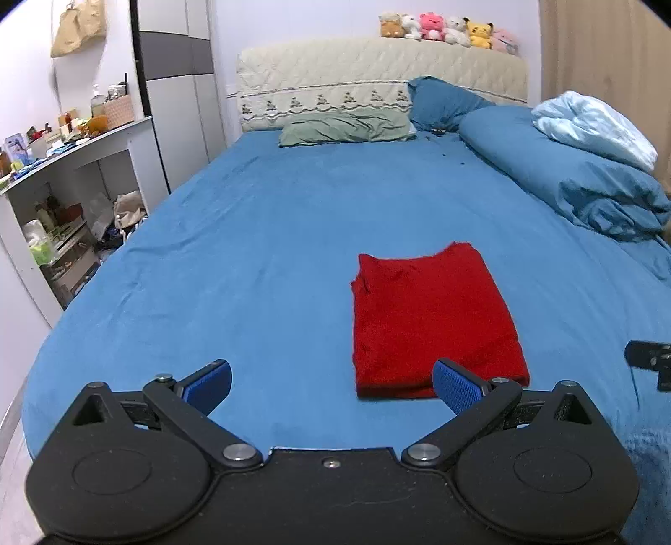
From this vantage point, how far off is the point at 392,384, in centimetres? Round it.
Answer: 34
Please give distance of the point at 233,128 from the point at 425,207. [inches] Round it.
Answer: 64
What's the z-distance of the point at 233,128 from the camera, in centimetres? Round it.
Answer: 179
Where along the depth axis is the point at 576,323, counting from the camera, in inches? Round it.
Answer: 16
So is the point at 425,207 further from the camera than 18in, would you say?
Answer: Yes.
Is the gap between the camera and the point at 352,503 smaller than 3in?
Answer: Yes.
